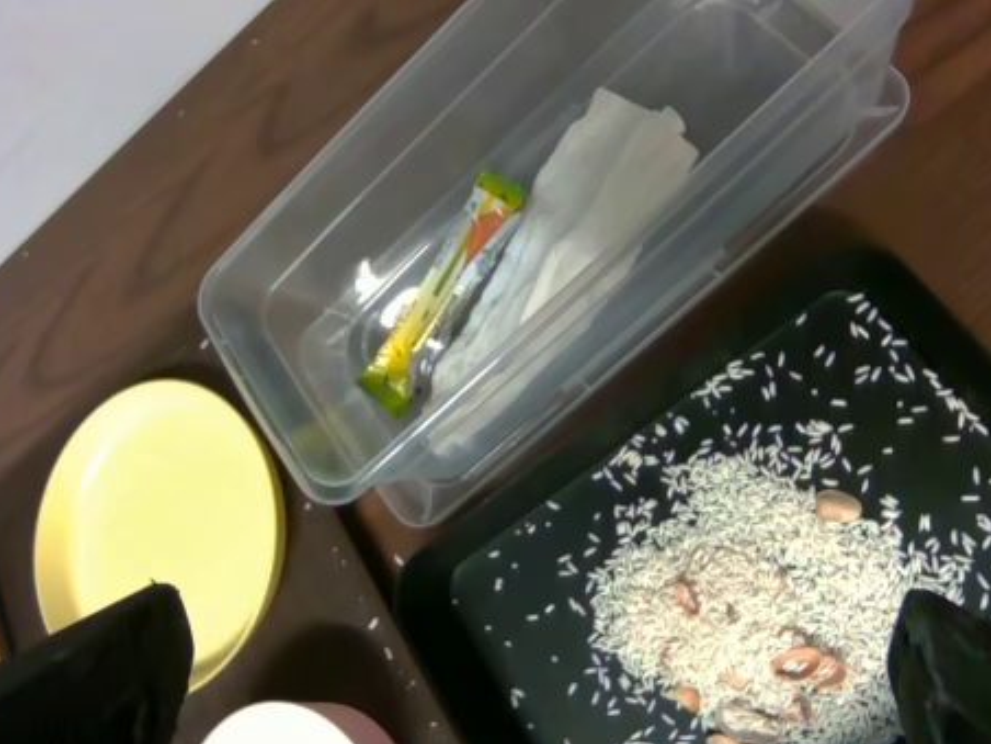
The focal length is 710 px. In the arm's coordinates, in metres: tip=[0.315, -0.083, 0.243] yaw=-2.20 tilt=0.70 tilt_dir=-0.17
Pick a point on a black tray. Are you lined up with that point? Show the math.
Black tray: pixel (485, 652)
Spot straight below the gripper: (722, 564)
Offset right in the picture ≈ -0.117 m
Offset up in the picture ≈ -0.046 m
Picture right, in the arm's axes = (cos(yaw), sin(yaw)) = (cos(-2.20), sin(-2.20)) = (-0.589, -0.808)
Picture up, in the arm's axes = (-sin(yaw), cos(yaw)) = (0.808, -0.589)
Move = offset right * picture right + offset up * picture up = -0.117 * (-0.589, -0.808) + (-0.046) * (0.808, -0.589) = (0.032, 0.122) m
New position = tip + move = (0.315, -0.083) + (0.032, 0.122) = (0.347, 0.039) m
Length of the move = sqrt(0.032^2 + 0.122^2) = 0.126 m
Lined up (within 0.02 m)? 0.126 >= 0.02, so no
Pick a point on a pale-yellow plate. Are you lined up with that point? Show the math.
Pale-yellow plate: pixel (158, 505)
Spot straight below the gripper: (722, 564)
Offset right in the picture ≈ -0.336 m
Offset up in the picture ≈ 0.027 m
Picture right, in the arm's axes = (cos(yaw), sin(yaw)) = (cos(-2.20), sin(-2.20)) = (-0.589, -0.808)
Picture up, in the arm's axes = (-sin(yaw), cos(yaw)) = (0.808, -0.589)
Move = offset right * picture right + offset up * picture up = -0.336 * (-0.589, -0.808) + 0.027 * (0.808, -0.589) = (0.220, 0.256) m
New position = tip + move = (0.315, -0.083) + (0.220, 0.256) = (0.535, 0.173) m
Length of the move = sqrt(0.220^2 + 0.256^2) = 0.338 m
Lined up (within 0.02 m)? 0.338 >= 0.02, so no
